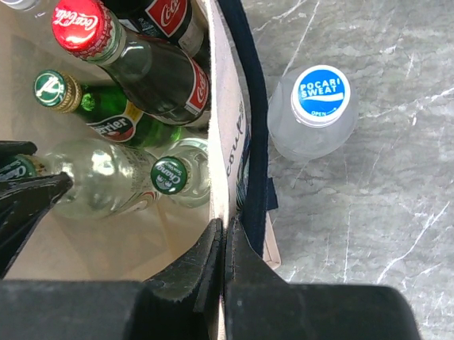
Looking at this frame, how far are the fingertips from the green bottle at pixel (101, 103)? No need to be exact. Say it as you would aloud. sixteen centimetres
how far ahead along the gripper direction is the blue-capped bottle at pixel (313, 114)
No need to be exact. Say it as you would aloud. five centimetres
What's the straight-line gap from fingertip to the bag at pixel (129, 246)? No need to be exact. Say it as you would aloud. twenty-two centimetres
hmm, the blue-capped bottle at pixel (313, 114)... left of my hand or right? right
